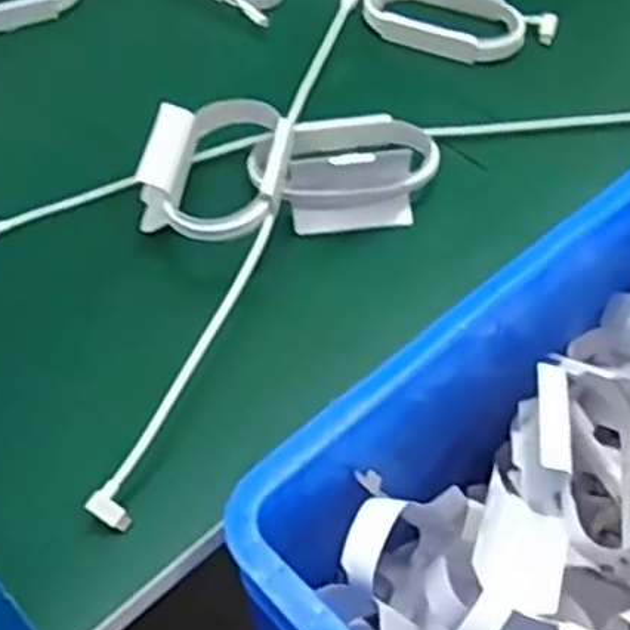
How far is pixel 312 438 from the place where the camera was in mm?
484

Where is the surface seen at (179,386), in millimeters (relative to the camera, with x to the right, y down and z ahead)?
(-76, 40, 506)

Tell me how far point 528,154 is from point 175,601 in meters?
0.743

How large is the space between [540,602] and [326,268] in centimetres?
25.3

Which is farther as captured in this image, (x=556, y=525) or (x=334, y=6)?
(x=334, y=6)

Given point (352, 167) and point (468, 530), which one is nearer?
point (468, 530)

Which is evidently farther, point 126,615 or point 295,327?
point 295,327

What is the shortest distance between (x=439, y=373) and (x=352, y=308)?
91 mm

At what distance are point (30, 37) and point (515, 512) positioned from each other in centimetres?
55.1

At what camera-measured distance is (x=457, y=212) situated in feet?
2.100

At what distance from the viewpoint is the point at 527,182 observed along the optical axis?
0.658 m

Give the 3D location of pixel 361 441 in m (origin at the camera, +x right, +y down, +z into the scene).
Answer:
(0.027, 0.073, 0.516)

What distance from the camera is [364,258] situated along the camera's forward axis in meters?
0.620

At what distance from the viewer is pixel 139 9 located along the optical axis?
78.3 cm

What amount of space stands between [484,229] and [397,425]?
17.7cm

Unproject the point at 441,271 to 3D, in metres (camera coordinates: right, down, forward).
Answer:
(0.088, -0.030, 0.625)

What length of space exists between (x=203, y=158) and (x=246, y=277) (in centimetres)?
13.2

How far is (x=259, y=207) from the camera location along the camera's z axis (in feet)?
1.870

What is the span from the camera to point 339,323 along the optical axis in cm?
60.5

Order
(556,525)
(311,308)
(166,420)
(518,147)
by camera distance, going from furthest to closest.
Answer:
(518,147), (311,308), (556,525), (166,420)

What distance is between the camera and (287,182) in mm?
607

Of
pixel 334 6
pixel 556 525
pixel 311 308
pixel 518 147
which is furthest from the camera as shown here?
pixel 334 6

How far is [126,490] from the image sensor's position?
1.590 ft
